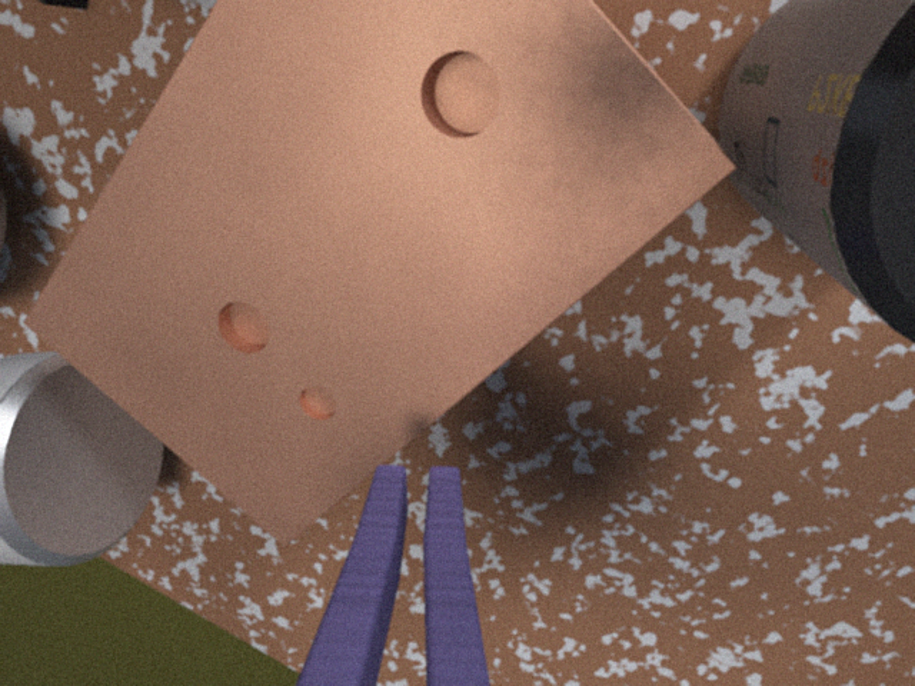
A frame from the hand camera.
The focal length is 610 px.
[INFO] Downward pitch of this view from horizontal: 63 degrees
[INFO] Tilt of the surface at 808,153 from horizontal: 90 degrees
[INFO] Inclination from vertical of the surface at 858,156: 45 degrees
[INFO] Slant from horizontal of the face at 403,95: 0 degrees
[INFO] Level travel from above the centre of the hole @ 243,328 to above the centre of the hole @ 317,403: 1 inch
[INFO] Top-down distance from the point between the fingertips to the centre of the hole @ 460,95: 4 inches
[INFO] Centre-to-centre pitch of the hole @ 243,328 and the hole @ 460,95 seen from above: 3 inches
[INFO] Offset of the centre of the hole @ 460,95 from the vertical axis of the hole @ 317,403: 4 inches
